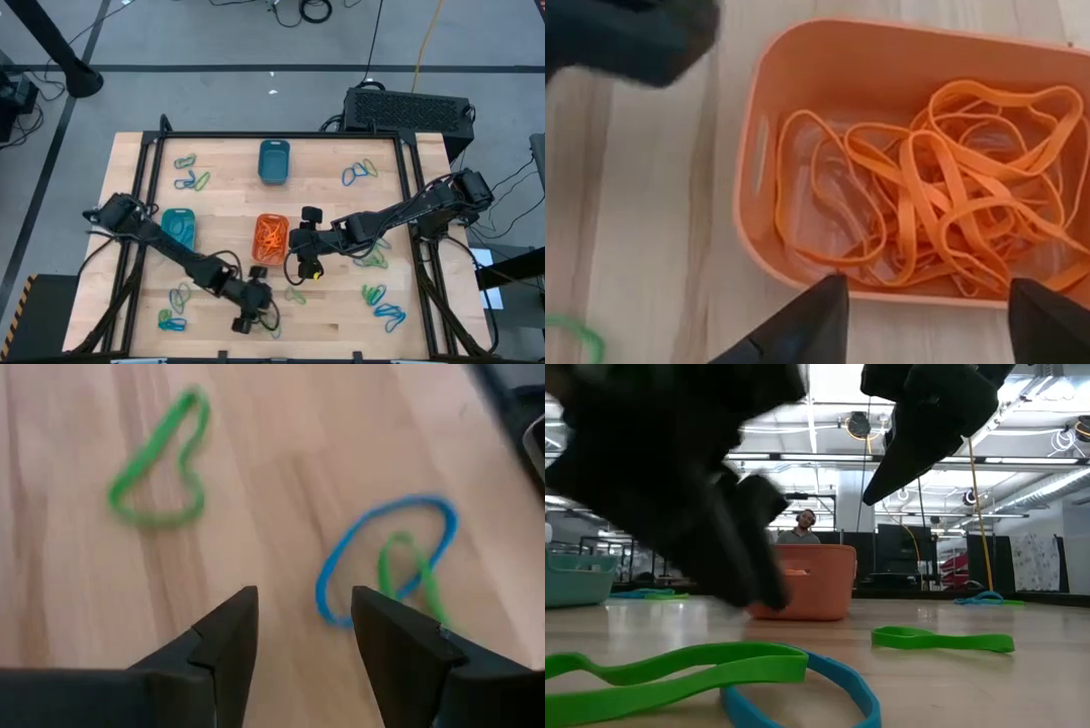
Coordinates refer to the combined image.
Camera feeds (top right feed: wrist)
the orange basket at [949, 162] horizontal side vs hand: Right.
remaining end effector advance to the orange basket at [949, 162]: 99 millimeters.
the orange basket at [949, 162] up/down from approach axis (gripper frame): Up by 4 millimeters.
